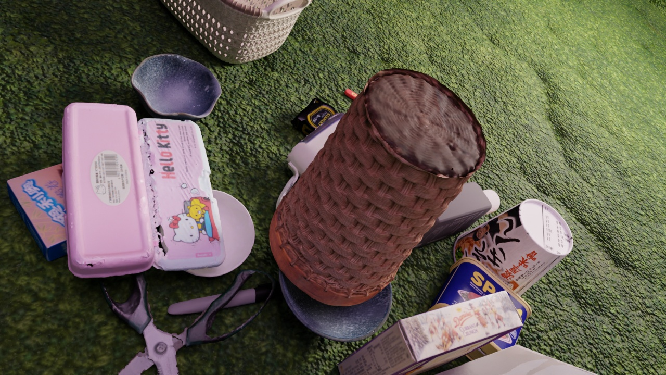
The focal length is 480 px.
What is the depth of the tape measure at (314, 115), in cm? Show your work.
Endpoints: (327, 103), (299, 131)
Actual size ≈ 6.0 cm
Size in the image = √((327 − 299)² + (131 − 103)²) = 40 px
Depth = focal length × actual size ÷ size in the image = 480 × 6.0 ÷ 40 = 72.0 cm
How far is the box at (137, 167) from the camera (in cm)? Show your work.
Endpoints: (125, 105), (125, 274)
Actual size ≈ 17.8 cm
Size in the image = 274 − 105 = 169 px
Depth = focal length × actual size ÷ size in the image = 480 × 17.8 ÷ 169 = 50.6 cm
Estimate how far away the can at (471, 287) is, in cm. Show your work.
Endpoints: (444, 281), (515, 343)
Actual size ≈ 12.2 cm
Size in the image = √((515 − 444)² + (343 − 281)²) = 94 px
Depth = focal length × actual size ÷ size in the image = 480 × 12.2 ÷ 94 = 62.3 cm
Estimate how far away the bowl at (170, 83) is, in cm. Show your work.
Endpoints: (132, 87), (221, 87)
Actual size ≈ 11.5 cm
Size in the image = 221 − 132 = 89 px
Depth = focal length × actual size ÷ size in the image = 480 × 11.5 ÷ 89 = 62.0 cm
